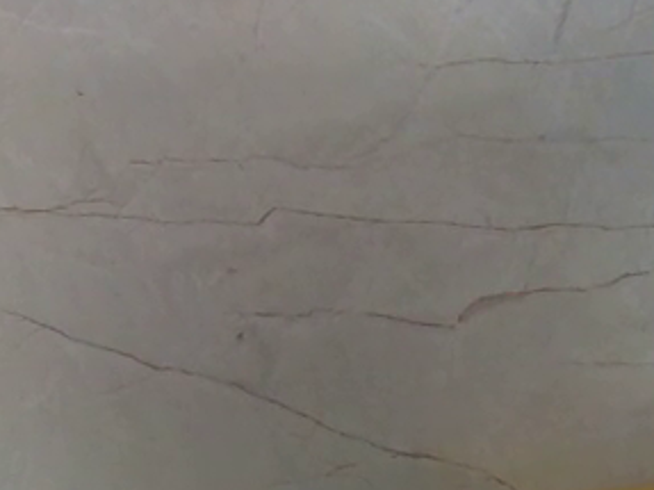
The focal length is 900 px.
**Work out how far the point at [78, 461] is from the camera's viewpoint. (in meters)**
0.144

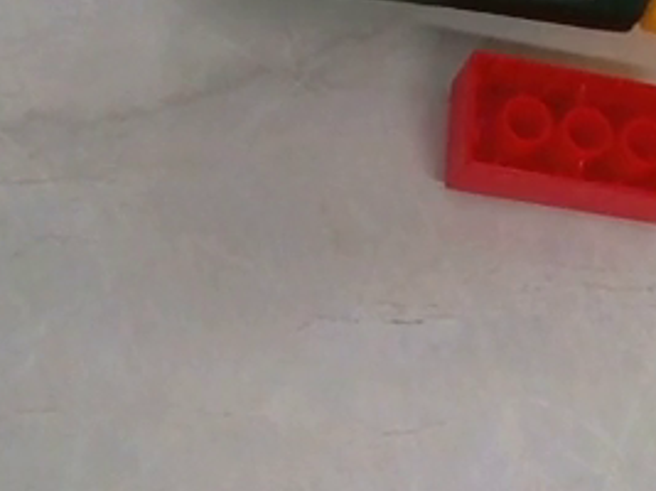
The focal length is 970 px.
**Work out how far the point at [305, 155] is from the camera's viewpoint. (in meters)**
0.253

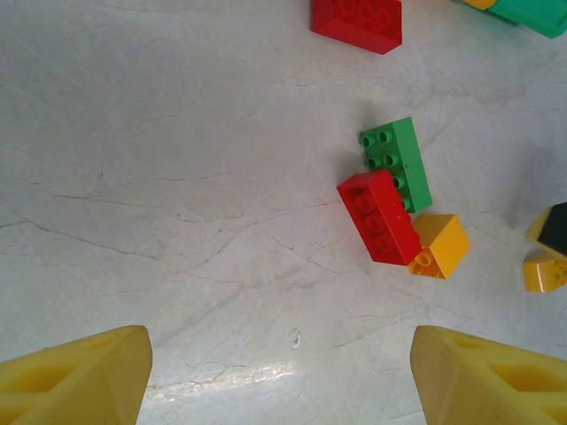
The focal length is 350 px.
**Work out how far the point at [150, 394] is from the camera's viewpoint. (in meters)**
0.180

